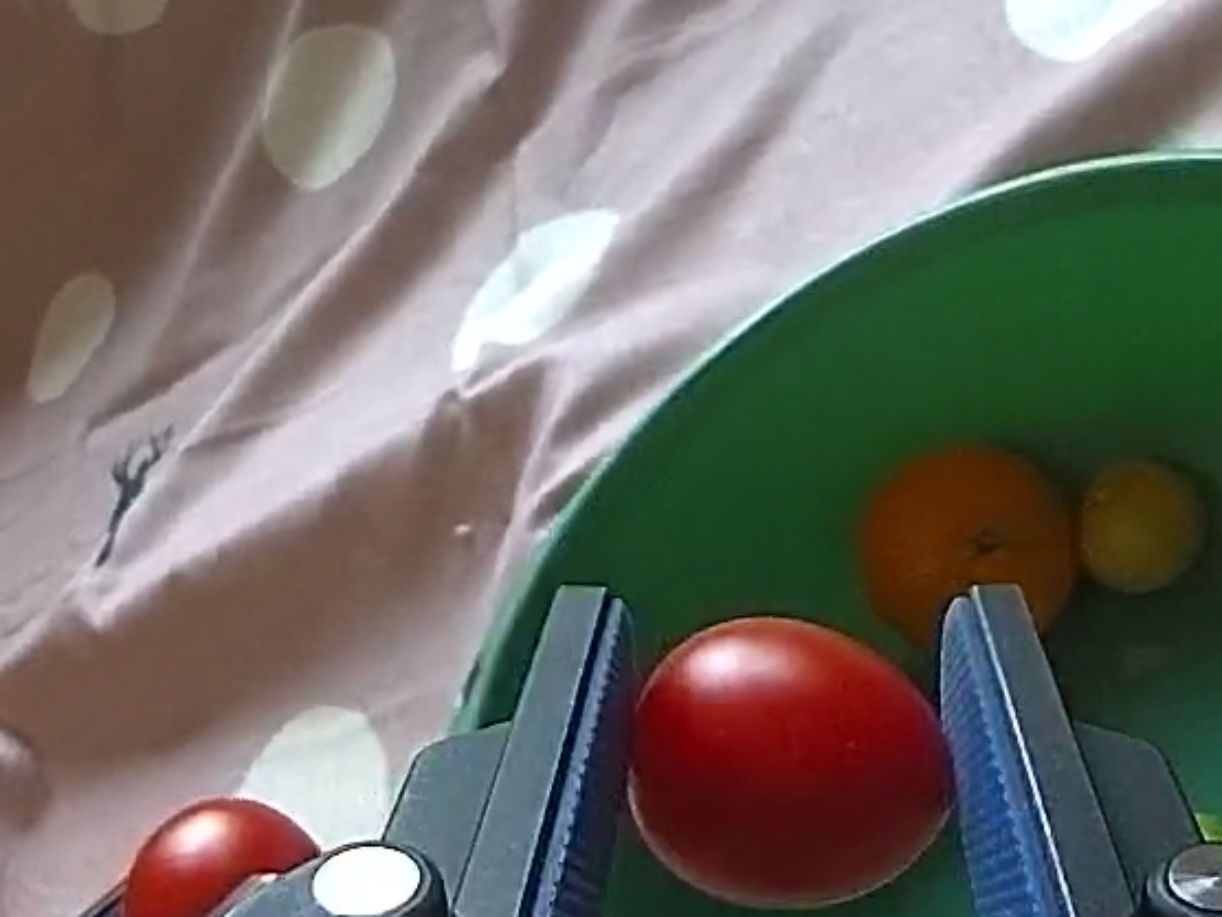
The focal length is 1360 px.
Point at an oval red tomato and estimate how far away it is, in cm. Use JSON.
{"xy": [787, 761], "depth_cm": 11.4}
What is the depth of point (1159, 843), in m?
0.08
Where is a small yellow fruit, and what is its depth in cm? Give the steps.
Location: (1143, 524)
Edge pixels: (1142, 460), (1142, 594)
Size in pixels = 594 - 460 = 134 px
Physical size ≈ 2.6 cm
Distance from the camera = focal length × physical size / size in pixels = 1360 × 2.6 / 134 = 26.4 cm
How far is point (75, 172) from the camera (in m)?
0.60
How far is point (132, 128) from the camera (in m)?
0.59
